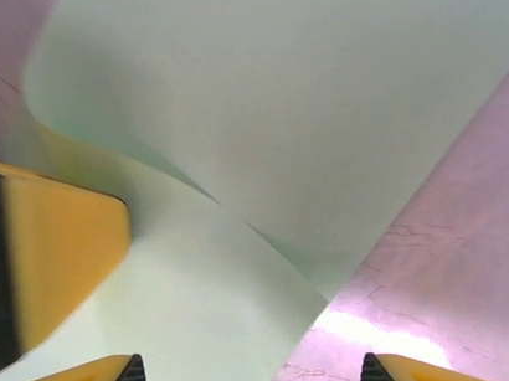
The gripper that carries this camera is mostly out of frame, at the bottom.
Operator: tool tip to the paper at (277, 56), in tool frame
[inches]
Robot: right: 0.2 inches, up: 2.0 inches, forward: 1.8 inches
